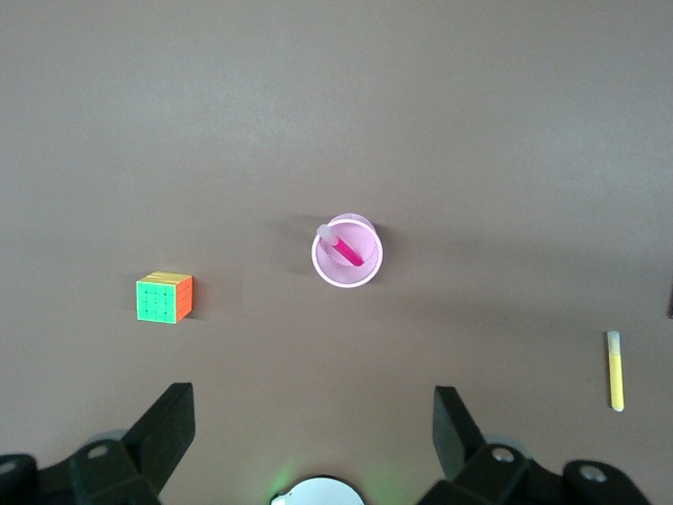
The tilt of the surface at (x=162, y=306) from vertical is 90°.
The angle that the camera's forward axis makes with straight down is 12°.
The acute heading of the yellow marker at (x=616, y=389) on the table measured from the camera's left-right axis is 81°.
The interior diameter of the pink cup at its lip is 8.3 centimeters.
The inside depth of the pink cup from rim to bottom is 8.3 centimeters.
